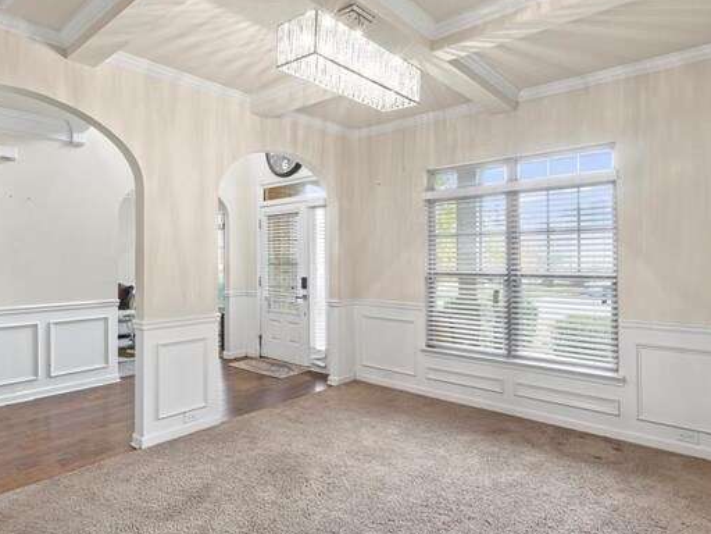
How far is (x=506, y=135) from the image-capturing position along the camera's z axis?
4.20 meters

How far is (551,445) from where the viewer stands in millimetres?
3518

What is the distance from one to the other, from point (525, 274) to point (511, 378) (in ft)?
2.96

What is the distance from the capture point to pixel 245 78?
3.63 m

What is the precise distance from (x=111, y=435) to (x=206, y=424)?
71 cm

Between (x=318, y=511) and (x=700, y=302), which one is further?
(x=700, y=302)

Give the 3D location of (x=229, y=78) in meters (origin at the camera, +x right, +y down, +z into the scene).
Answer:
(-0.99, -1.47, 3.63)

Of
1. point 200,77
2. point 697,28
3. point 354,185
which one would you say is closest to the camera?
point 697,28

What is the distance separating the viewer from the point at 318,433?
3661 mm

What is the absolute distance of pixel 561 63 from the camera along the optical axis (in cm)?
351

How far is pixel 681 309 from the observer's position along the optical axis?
11.3 ft

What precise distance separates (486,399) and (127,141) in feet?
11.9

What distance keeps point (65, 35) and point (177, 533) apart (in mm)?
2891

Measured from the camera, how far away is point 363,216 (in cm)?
517

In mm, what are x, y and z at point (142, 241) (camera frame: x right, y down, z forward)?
(-1547, -186, 3334)

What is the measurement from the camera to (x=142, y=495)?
264 centimetres

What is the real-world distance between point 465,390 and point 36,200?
4.55 metres

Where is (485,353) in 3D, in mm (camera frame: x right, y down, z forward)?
(1162, 781, 4372)

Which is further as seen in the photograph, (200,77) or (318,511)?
(200,77)

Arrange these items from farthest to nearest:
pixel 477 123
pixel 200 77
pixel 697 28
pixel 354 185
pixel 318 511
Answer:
pixel 354 185
pixel 477 123
pixel 200 77
pixel 697 28
pixel 318 511

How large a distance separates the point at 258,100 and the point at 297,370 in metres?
3.15

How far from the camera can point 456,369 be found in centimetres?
452

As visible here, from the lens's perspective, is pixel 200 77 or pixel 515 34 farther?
pixel 200 77
